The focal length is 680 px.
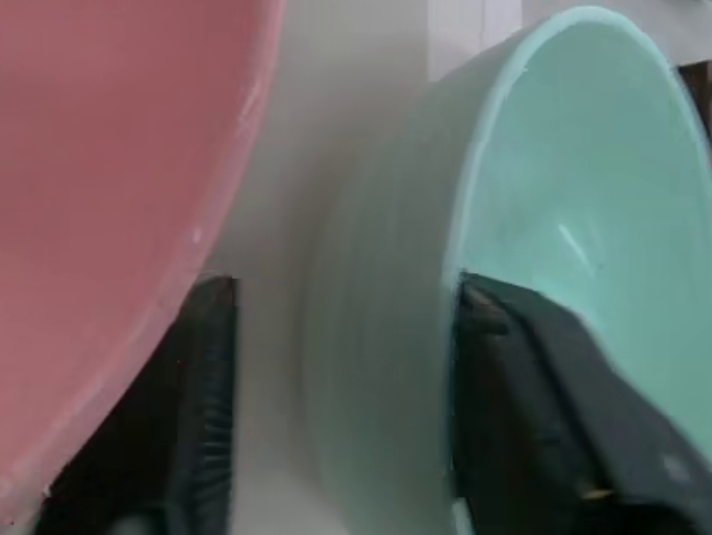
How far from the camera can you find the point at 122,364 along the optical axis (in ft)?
0.203

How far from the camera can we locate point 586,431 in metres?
0.066

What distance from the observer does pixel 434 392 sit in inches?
3.51

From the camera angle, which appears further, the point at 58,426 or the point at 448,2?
the point at 448,2

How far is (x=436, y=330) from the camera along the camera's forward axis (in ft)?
0.291

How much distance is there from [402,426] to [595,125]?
0.099 metres

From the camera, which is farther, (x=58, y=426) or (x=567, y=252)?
(x=567, y=252)

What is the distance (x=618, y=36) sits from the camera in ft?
0.424

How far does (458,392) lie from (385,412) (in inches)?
0.53

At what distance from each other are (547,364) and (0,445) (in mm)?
53

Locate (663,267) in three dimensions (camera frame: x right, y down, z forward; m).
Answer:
(0.082, 0.000, 0.191)

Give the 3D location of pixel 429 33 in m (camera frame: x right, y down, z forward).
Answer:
(0.020, -0.063, 0.181)

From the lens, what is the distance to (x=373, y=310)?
0.320 feet

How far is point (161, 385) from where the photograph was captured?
6.3 centimetres

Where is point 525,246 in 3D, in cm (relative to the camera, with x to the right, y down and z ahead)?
(4.2, -0.5, 17.6)

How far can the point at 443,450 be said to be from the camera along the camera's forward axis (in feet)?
0.290

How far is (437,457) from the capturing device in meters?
0.089

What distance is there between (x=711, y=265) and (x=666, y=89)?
0.061 meters

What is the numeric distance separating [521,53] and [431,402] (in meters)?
0.054
